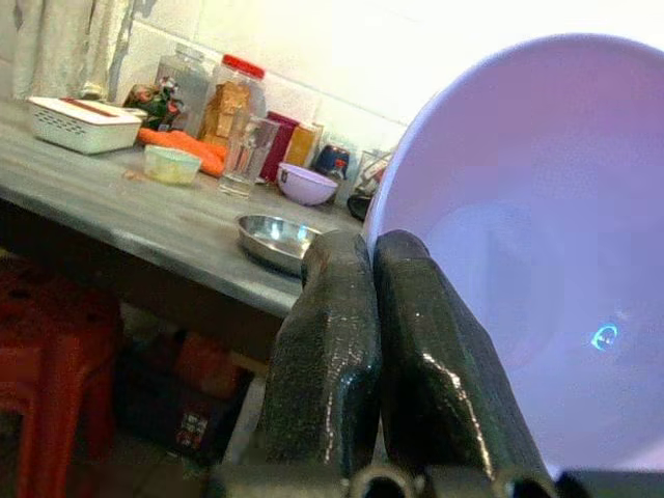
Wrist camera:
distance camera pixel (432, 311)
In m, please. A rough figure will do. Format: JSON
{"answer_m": 0.06}
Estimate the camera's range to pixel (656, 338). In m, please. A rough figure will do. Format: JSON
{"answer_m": 0.14}
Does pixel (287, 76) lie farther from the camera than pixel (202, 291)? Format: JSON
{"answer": true}
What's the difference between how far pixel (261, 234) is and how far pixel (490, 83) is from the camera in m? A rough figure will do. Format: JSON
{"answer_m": 0.46}
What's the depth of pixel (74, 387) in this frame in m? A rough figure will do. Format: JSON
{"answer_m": 0.65}
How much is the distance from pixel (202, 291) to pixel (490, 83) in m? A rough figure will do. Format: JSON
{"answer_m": 0.38}
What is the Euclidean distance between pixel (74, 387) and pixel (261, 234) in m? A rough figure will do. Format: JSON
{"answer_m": 0.40}
